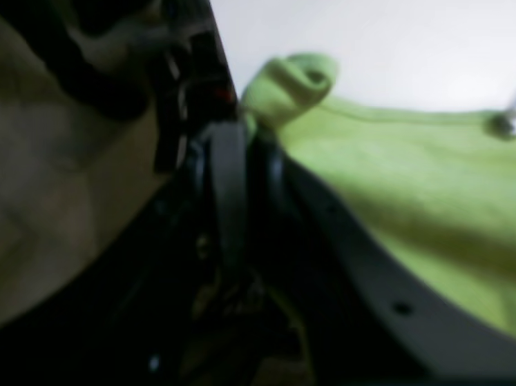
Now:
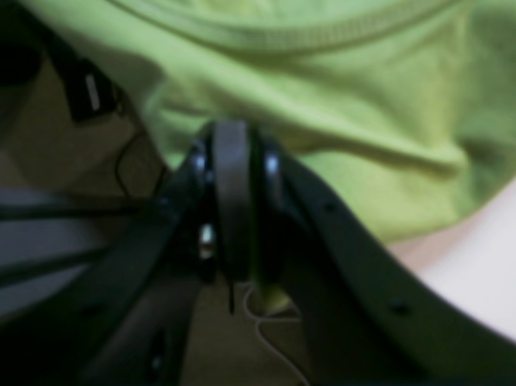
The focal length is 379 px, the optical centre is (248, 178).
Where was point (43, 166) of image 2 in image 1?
[111, 200]
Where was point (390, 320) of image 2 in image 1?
on the gripper
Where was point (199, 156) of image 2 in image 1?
on the gripper
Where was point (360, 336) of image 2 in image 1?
on the gripper
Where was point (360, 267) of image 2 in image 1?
on the gripper
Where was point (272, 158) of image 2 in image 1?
on the gripper
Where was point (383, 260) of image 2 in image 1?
on the gripper
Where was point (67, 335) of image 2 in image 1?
on the gripper
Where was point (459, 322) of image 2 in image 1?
on the gripper
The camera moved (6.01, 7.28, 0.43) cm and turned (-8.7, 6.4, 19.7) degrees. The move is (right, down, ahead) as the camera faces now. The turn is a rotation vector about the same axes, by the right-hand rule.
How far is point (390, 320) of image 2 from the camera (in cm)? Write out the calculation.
Same point in image 1: it moves with the camera, so can't triangulate
Depth by eye ≈ 5.4 cm
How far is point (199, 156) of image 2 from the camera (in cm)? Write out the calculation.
Same point in image 1: it moves with the camera, so can't triangulate
Depth by eye ≈ 9.9 cm
